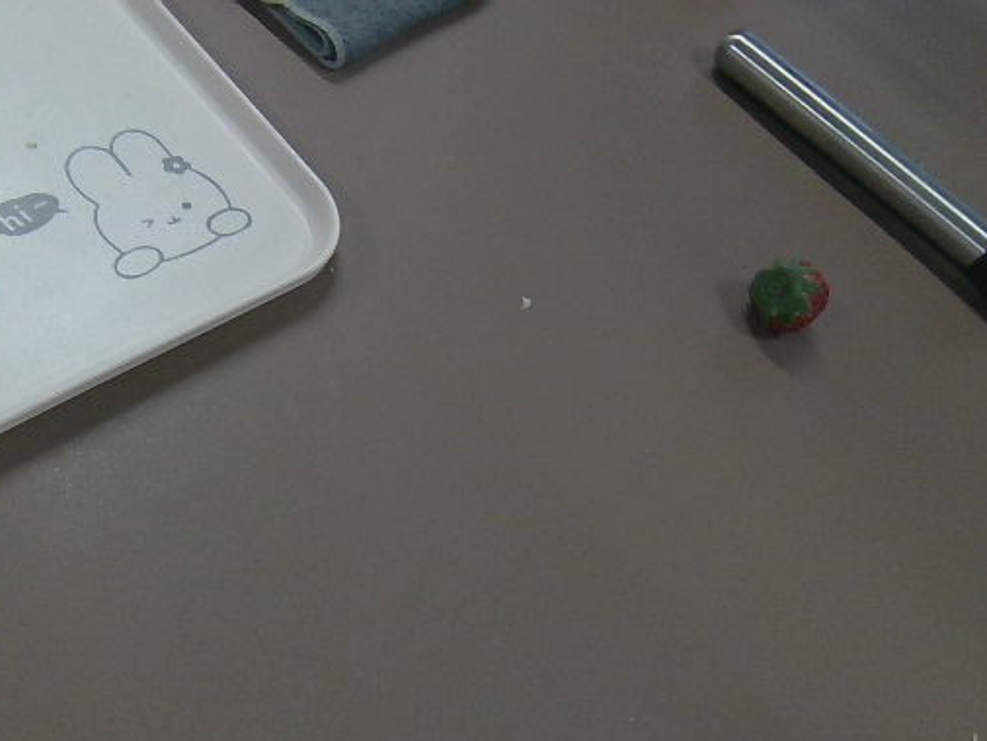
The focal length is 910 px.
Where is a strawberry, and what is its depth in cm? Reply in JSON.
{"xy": [790, 293], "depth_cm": 38.7}
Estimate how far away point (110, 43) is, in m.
0.380
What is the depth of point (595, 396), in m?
0.365
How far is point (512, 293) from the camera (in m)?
0.378
